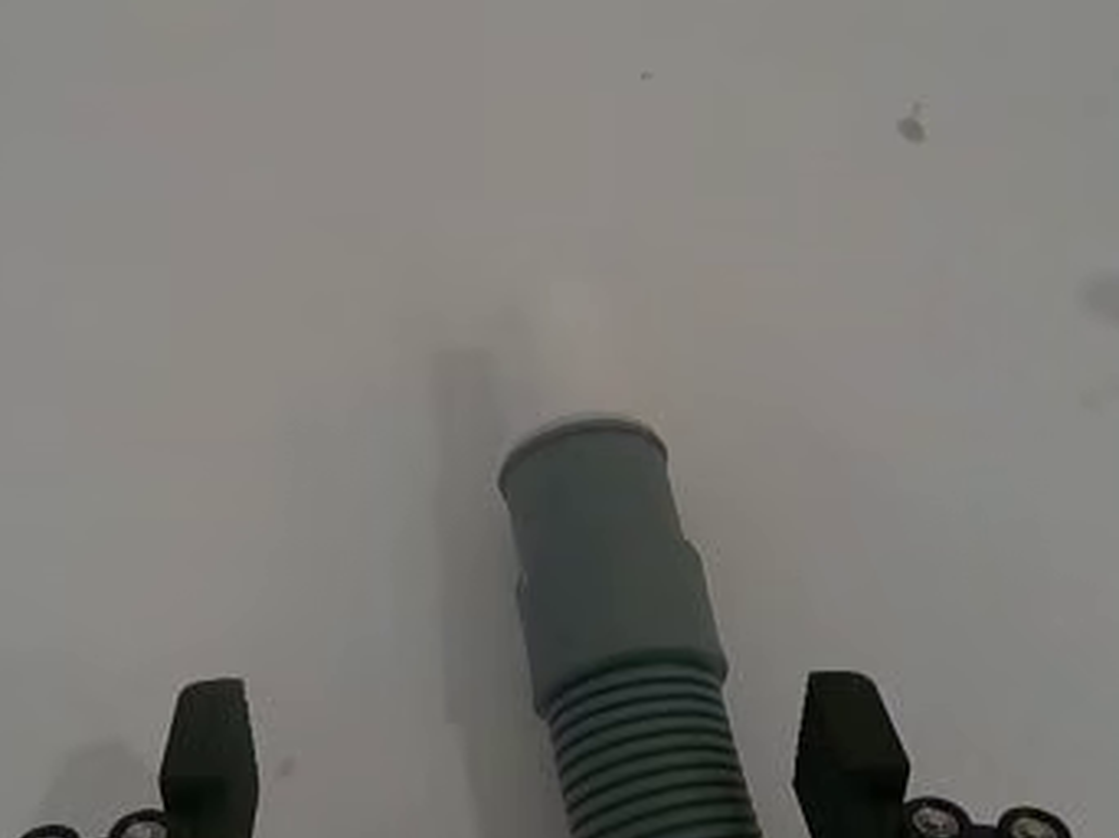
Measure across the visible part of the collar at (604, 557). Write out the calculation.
Real size ≈ 2.5 cm
Opposite edges: (519, 575), (689, 541)
Size in pixels = √((689 − 519)² + (575 − 541)²) = 173 px
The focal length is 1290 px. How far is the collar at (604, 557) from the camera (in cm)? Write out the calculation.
Distance from the camera = focal length × real size / size in pixels = 1290 × 2.5 / 173 = 18.6 cm
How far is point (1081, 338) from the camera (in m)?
0.237
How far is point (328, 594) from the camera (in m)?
0.229
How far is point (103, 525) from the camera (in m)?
0.237
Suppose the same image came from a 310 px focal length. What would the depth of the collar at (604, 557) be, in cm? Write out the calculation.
Distance from the camera = focal length × real size / size in pixels = 310 × 2.5 / 173 = 4.5 cm
